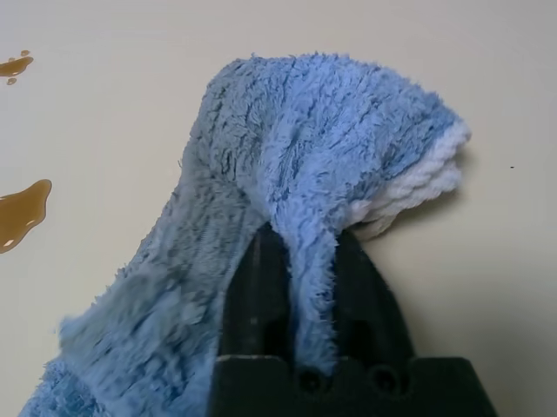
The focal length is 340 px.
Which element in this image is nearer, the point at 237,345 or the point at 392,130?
the point at 237,345

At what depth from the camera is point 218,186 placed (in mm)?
125

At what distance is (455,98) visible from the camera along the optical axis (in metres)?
0.15

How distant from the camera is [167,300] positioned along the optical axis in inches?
4.23

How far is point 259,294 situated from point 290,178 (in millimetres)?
43

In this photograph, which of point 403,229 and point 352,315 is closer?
point 352,315

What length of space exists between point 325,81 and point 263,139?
0.03 m

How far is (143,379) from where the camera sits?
0.324ft

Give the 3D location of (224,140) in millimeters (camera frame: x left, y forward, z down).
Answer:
(18, 127, -25)

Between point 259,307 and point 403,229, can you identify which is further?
point 403,229

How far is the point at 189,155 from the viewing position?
134 mm

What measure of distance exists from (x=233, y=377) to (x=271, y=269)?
3.5 centimetres

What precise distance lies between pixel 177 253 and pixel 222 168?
0.03 meters

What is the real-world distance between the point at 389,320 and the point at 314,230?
0.03 meters

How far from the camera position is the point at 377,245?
13.5 cm

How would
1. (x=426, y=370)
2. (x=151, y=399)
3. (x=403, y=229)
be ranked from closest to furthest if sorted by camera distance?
(x=426, y=370) → (x=151, y=399) → (x=403, y=229)

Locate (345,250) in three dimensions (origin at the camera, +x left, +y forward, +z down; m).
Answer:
(-0.021, 0.100, 0.012)

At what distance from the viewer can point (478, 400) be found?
0.06 m

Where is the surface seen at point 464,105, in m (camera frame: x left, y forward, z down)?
(-0.085, 0.151, -0.046)

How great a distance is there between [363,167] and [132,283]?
8.2 centimetres

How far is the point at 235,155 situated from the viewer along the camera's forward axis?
124 millimetres

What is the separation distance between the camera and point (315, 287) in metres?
0.09

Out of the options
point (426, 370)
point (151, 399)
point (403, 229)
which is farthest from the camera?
point (403, 229)
